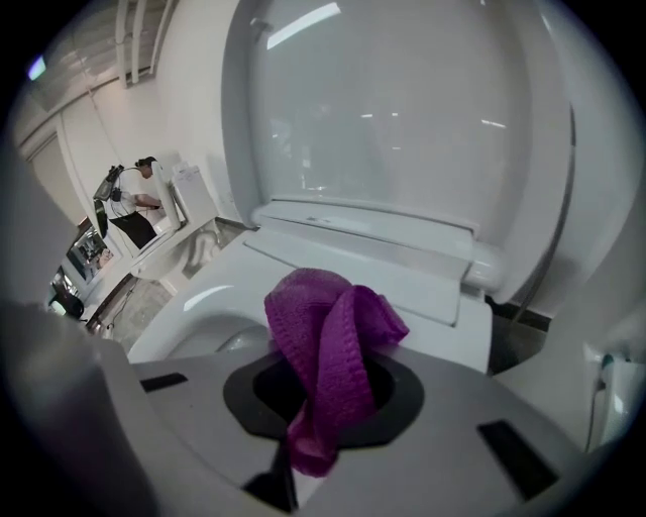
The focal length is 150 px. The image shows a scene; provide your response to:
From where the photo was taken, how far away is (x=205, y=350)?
0.666 ft

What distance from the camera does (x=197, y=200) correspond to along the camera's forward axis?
725 millimetres

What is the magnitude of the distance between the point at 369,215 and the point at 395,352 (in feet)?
0.482

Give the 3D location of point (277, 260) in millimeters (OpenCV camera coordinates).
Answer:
(-69, 3, 211)

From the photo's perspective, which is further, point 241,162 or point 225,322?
point 241,162

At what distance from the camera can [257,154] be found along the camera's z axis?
237 millimetres

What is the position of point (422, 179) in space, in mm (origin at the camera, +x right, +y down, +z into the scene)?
(98, -80, 130)

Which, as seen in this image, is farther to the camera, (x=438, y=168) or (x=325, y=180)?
(x=325, y=180)

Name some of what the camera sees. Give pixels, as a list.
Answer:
- seat [334,268]
- person [131,207]

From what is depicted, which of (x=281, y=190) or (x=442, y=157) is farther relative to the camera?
(x=281, y=190)

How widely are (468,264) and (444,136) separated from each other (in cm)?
12.0

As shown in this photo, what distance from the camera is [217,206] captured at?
63.31 inches

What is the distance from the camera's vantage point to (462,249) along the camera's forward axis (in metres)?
0.117

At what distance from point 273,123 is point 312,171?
10.7 centimetres

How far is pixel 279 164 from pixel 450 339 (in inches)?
12.36

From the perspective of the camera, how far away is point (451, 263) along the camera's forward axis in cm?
11.9

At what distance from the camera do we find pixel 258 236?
26.0cm

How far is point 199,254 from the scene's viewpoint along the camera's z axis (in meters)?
0.940
